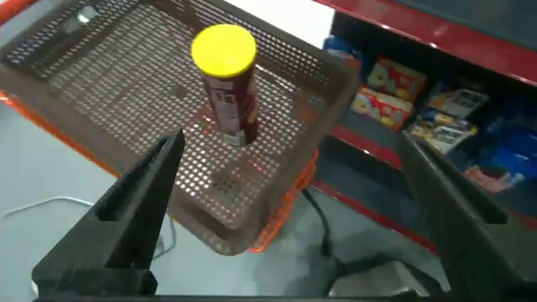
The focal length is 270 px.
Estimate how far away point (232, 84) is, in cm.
33.4
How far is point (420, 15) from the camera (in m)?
0.45
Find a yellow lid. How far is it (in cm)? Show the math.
Position in the image: (224, 42)
Edge pixels: (191, 51), (255, 51)
Size in the image = 255 - 191 = 64 px
Actual size ≈ 7.6 cm
Depth = focal length · actual size / size in the image = 270 · 7.6 / 64 = 32.1 cm
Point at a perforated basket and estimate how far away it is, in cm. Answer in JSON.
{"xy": [101, 78], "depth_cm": 53.3}
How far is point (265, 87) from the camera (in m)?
0.54
